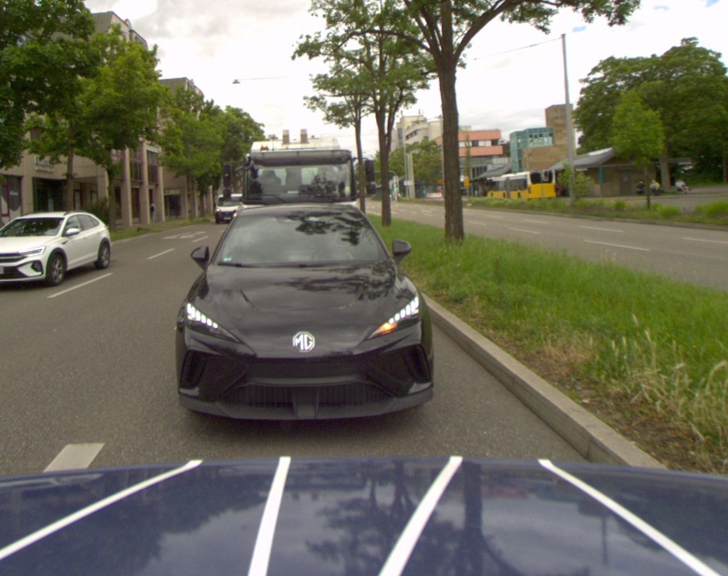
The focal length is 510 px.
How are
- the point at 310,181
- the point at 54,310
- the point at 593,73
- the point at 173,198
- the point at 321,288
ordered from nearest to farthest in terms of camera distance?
1. the point at 321,288
2. the point at 54,310
3. the point at 310,181
4. the point at 593,73
5. the point at 173,198

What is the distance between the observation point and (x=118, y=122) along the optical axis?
21.2m

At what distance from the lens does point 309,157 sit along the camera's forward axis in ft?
30.1

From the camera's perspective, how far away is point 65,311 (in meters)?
7.85

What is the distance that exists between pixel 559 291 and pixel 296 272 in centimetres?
420

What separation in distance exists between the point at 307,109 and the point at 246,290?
715 inches

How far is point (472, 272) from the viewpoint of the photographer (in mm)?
8869

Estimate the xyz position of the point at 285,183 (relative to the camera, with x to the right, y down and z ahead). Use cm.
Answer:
(-181, -230, 1086)

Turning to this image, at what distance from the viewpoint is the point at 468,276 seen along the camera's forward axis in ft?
28.7

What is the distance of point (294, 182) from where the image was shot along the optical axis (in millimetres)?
10298

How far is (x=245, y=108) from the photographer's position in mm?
67353

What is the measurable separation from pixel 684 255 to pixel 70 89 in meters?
18.9

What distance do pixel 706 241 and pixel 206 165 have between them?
30.7 metres

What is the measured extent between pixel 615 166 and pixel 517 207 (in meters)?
19.8

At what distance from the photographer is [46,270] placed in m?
9.15

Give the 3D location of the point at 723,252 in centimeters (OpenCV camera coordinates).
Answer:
(863, -102, 1404)

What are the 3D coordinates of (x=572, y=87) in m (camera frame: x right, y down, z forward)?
(12.52, -12.47, 32.03)

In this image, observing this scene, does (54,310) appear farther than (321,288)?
Yes

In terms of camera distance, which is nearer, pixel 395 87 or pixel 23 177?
pixel 395 87

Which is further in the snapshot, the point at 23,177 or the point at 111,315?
the point at 23,177

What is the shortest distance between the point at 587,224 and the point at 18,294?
23.4 metres

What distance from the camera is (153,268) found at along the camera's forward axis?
42.2ft

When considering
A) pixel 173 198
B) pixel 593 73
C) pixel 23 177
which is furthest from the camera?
pixel 173 198
